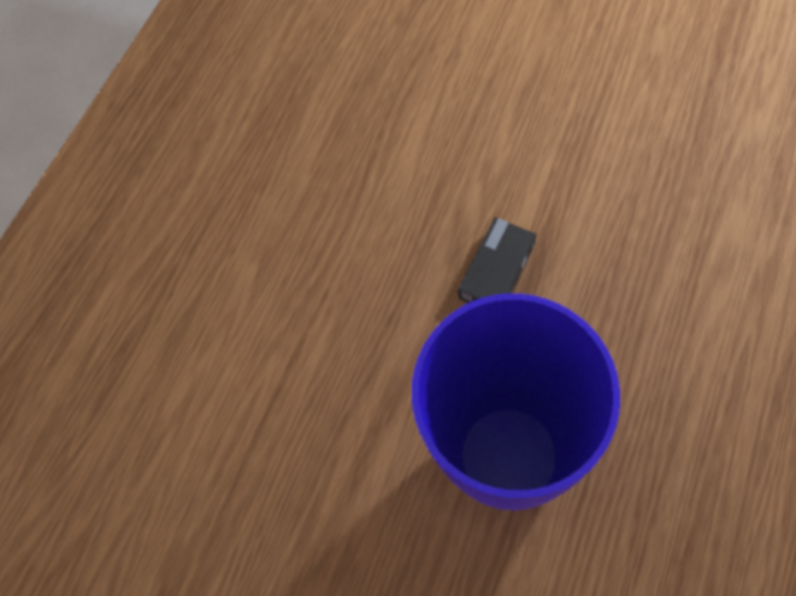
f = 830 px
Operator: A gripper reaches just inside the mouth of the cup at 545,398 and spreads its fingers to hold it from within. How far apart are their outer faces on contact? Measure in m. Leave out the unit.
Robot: 0.09
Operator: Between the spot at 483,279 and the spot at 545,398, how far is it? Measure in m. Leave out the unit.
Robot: 0.10
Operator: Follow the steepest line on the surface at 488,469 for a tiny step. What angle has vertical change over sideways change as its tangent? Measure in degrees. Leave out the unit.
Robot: 0
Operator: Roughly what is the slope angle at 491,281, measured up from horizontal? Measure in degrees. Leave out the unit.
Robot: 0
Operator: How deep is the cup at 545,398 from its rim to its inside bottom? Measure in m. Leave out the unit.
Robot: 0.16
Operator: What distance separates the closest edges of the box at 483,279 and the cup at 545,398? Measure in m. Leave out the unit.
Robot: 0.06
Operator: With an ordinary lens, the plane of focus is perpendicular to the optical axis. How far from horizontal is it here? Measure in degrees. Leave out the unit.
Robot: 23
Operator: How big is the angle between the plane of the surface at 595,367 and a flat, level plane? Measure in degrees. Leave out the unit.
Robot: 87
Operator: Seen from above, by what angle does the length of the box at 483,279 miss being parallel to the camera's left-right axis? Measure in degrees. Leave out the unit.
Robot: 63
